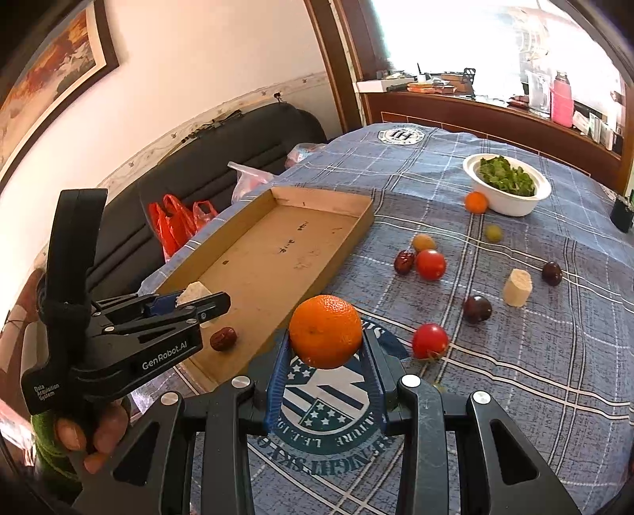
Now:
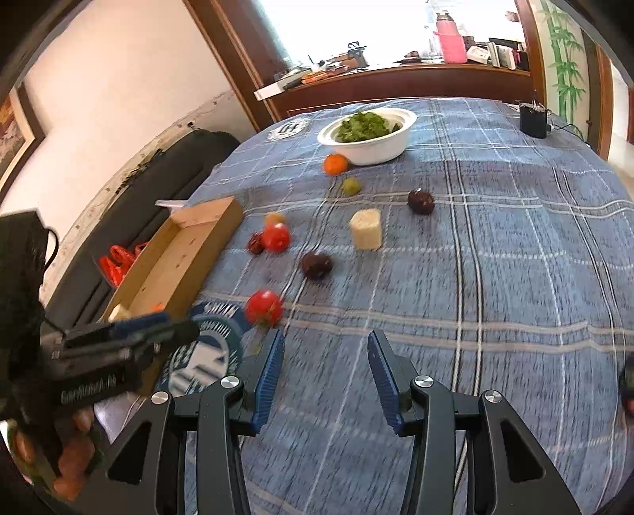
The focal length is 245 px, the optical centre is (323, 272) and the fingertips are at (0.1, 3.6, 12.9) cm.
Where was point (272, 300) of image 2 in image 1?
[444, 338]
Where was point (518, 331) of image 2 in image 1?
[596, 400]
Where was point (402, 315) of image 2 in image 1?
[536, 374]
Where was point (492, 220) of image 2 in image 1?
[592, 306]
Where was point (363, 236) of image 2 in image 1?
[517, 294]
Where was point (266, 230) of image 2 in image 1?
[419, 252]
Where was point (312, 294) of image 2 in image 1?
[468, 337]
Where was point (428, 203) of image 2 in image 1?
[559, 277]
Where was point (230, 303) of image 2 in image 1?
[371, 323]
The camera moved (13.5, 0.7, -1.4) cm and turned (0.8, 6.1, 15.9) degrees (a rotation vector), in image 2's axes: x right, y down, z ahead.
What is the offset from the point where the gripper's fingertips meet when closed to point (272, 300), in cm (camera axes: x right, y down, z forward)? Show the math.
In image 1: (444, 338)
Lens distortion: too large to triangulate
Estimated depth ≈ 20.0 cm
Right of the camera = (x − centre x) × depth ÷ focal length = (272 − 323) × 20.0 ÷ 245 = -4.2 cm
Down from the camera = (y − centre y) × depth ÷ focal length = (300 − 272) × 20.0 ÷ 245 = 2.3 cm
From the fingertips = (right, down, depth) − fingertips = (-4.2, 2.3, 20.0) − (0.1, 3.6, 12.9) = (-4.3, -1.3, 7.1) cm
Between the fingers? no
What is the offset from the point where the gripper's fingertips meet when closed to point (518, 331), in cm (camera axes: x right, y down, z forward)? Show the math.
In image 1: (596, 400)
Lens distortion: too large to triangulate
Estimated depth ≈ 12.8 cm
Right of the camera ≈ 13.8 cm
Down from the camera ≈ 4.2 cm
From the fingertips = (right, down, depth) − fingertips = (13.8, 4.2, 12.8) − (0.1, 3.6, 12.9) = (13.7, 0.6, -0.1) cm
Between the fingers? no
